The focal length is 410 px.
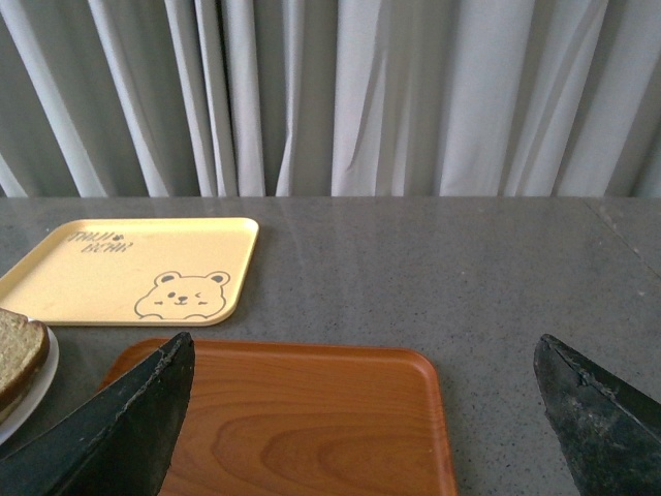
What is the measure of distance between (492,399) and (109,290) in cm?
44.7

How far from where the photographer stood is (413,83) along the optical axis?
1.928ft

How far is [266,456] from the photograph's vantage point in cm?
32.2

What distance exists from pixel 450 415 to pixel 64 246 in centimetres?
56.4

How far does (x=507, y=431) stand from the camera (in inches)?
13.31

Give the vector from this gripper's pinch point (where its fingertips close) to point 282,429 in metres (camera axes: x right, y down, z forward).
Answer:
(-0.048, 0.124, 0.241)

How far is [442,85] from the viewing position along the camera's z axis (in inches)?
23.81

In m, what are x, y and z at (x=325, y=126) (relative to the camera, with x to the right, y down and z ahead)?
(-0.008, -0.200, 0.649)

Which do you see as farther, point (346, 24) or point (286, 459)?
point (346, 24)

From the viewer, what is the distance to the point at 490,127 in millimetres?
600

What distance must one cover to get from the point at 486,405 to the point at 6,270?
612 millimetres

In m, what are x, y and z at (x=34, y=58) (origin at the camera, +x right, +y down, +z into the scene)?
(-0.427, -0.281, 0.588)

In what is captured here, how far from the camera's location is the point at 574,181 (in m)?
0.663

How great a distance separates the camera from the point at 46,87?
0.612 meters

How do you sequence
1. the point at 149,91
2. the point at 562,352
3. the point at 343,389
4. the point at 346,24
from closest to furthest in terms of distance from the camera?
the point at 562,352 < the point at 343,389 < the point at 346,24 < the point at 149,91

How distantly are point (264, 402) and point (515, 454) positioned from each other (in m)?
0.210

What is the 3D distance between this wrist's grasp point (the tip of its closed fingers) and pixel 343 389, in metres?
0.291

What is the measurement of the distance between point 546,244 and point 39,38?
0.770 metres

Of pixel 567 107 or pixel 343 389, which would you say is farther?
pixel 567 107

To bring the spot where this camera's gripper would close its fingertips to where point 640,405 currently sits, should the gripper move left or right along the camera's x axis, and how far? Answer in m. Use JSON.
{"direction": "right", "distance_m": 0.048}

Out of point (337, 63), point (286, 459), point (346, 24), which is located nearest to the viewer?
point (286, 459)

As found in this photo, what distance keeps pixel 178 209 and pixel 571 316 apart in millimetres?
584

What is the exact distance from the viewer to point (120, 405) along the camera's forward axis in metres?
0.071

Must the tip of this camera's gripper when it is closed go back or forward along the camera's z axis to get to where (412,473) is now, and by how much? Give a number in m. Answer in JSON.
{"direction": "forward", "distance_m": 0.208}

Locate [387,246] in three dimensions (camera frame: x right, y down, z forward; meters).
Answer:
(0.080, -0.009, 0.574)

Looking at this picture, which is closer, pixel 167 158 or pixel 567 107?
pixel 567 107

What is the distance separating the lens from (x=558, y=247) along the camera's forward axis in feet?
1.846
